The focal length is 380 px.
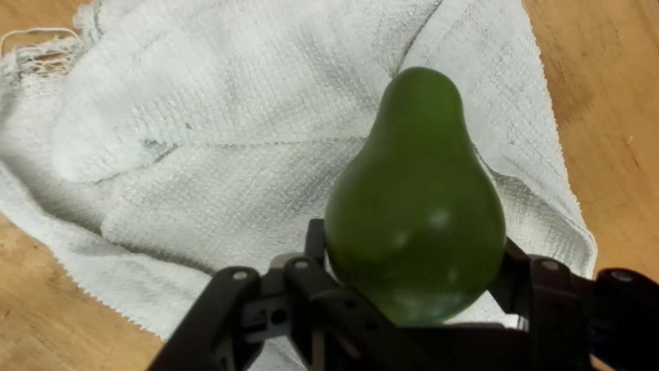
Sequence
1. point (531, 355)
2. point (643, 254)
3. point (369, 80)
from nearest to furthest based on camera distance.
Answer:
point (531, 355) → point (369, 80) → point (643, 254)

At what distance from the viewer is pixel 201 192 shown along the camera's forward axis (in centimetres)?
23.0

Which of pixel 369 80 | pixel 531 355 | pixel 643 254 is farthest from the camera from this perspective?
pixel 643 254

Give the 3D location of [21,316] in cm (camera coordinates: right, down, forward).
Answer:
(-19.7, 8.2, 24.1)

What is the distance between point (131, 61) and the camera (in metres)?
0.199

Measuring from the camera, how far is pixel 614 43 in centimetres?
25.0

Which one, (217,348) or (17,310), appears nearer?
(217,348)

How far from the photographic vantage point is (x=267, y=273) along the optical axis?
12.6 cm

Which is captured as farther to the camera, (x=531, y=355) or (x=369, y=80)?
(x=369, y=80)

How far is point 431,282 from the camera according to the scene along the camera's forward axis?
12.0 cm

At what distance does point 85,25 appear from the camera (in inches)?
8.03

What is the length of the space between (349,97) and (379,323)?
0.501 ft

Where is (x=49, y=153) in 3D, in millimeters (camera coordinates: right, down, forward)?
(-165, -20, 222)

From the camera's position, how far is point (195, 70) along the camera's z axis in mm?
204

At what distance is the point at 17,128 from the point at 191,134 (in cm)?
10.3

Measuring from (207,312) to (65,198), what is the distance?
0.591 ft

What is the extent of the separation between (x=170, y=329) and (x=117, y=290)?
3.9 cm

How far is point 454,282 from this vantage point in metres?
0.120

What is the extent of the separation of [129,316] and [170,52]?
0.159 meters

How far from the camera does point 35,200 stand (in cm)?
22.0

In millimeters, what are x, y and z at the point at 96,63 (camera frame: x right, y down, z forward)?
(-123, -65, 198)

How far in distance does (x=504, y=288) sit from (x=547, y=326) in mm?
50

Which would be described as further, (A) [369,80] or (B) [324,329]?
(A) [369,80]
